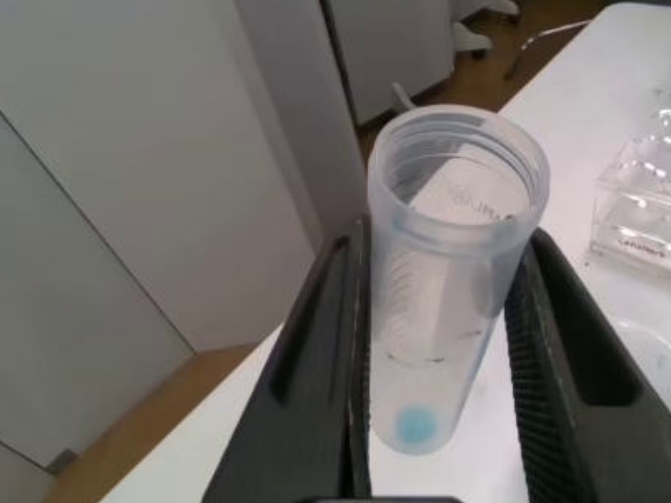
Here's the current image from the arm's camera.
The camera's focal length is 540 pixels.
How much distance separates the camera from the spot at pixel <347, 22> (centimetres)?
155.7
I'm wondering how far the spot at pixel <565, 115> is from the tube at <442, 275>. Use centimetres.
52.8
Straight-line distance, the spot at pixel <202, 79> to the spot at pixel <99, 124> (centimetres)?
19.6
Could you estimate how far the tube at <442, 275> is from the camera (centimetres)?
10.0
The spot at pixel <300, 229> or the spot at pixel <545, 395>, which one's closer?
spot at pixel <545, 395>
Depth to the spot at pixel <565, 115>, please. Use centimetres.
55.3
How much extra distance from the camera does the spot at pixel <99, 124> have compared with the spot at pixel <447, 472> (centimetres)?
58.4
